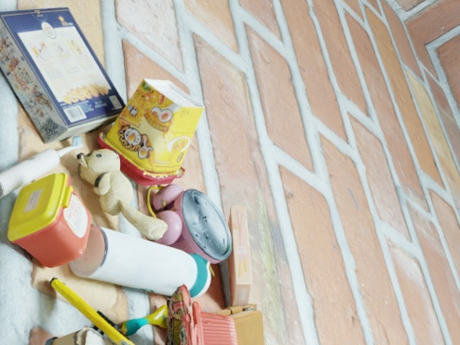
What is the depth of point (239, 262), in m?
1.304
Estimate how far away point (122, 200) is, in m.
1.108
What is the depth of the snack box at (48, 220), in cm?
100.8
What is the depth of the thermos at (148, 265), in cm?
112.1
